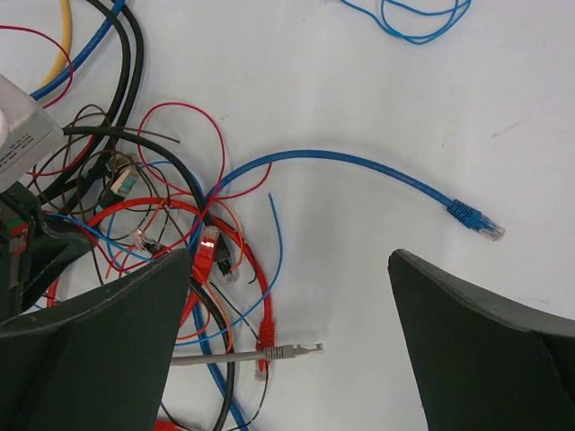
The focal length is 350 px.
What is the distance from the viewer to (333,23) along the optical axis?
28.6 centimetres

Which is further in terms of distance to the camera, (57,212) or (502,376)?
(57,212)

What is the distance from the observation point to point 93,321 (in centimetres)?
7.9

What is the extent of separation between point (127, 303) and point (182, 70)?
0.822ft

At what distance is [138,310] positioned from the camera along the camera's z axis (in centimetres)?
10.1

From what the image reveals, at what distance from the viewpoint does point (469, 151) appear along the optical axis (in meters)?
0.274

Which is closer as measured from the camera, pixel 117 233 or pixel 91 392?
pixel 91 392

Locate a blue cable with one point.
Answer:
(359, 162)

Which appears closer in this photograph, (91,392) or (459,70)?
(91,392)

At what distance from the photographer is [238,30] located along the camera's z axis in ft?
0.953

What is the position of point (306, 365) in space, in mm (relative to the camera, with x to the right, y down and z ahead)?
(12, 116, 273)

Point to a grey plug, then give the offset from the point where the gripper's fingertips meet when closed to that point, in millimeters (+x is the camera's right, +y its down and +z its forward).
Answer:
[292,353], offset (2, 86, 117)

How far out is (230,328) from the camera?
27.3 centimetres

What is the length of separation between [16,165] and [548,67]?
0.359m

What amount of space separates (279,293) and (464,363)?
7.88 inches

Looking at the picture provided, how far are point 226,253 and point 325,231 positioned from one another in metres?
0.078

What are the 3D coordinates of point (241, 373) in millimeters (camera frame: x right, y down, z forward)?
(-40, 123, 276)

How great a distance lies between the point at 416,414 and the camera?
0.266 meters

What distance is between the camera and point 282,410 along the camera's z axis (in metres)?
0.272
